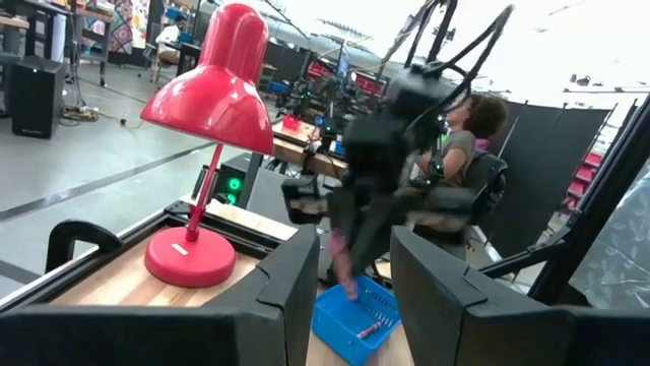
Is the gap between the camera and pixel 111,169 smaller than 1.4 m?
No.
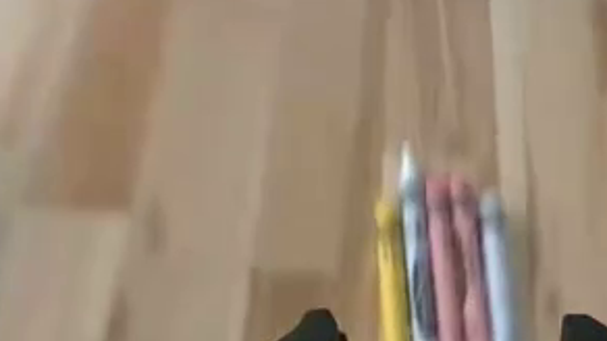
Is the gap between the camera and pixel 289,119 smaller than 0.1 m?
No.
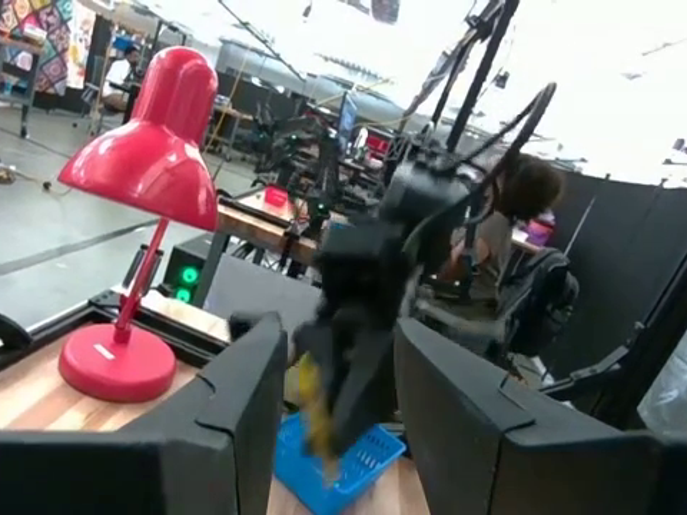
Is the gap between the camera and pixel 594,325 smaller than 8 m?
Yes.
